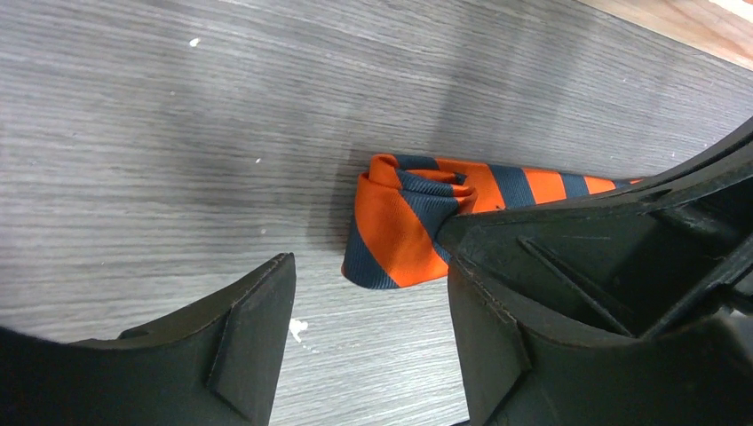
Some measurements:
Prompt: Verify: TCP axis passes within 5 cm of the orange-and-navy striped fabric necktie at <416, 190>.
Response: Yes.

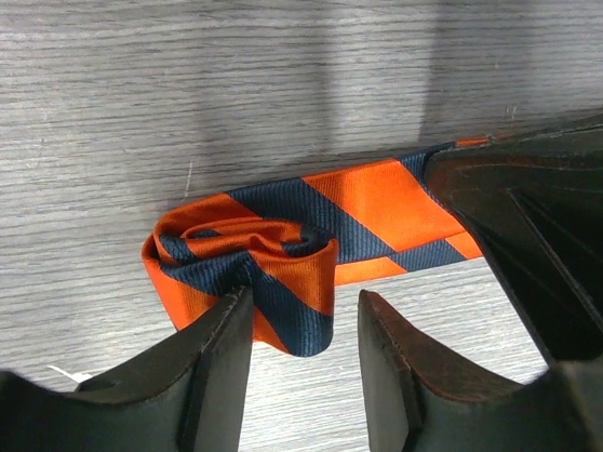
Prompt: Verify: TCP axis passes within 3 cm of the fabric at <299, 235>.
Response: Yes.

